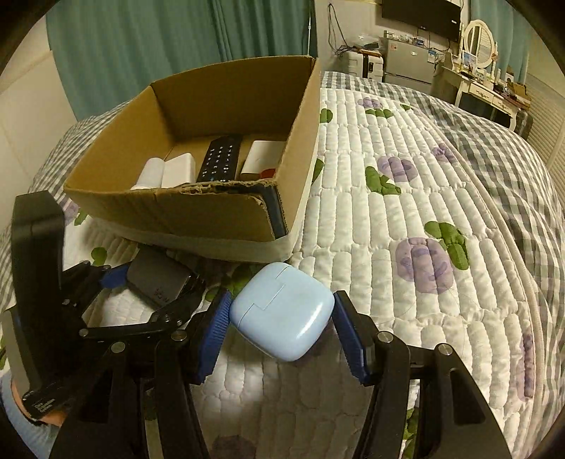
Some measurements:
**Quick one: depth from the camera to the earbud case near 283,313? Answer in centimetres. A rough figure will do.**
10 cm

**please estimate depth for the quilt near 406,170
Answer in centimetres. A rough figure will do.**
19 cm

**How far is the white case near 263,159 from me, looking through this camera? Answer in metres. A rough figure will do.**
0.21 m

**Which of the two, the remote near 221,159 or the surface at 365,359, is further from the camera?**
The remote near 221,159

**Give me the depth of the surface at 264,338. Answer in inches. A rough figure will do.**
4 in

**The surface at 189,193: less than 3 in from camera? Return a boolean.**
False

